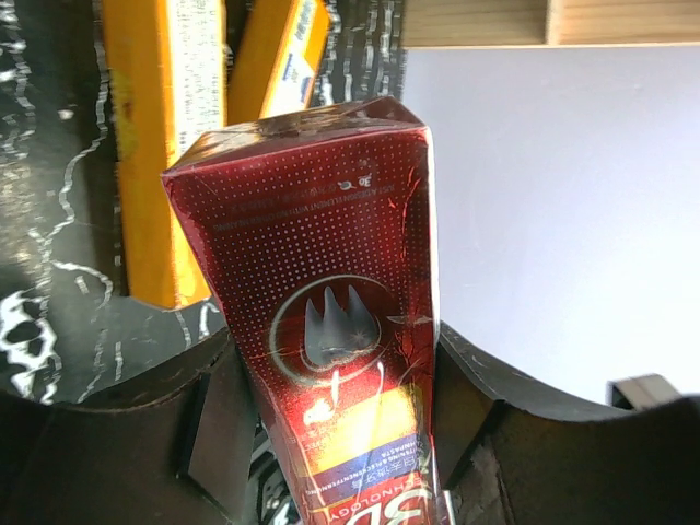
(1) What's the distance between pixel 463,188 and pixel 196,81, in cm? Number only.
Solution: 54.9
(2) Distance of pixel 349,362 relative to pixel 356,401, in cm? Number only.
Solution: 1.5
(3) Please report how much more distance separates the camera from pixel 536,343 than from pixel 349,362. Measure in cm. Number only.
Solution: 60.3
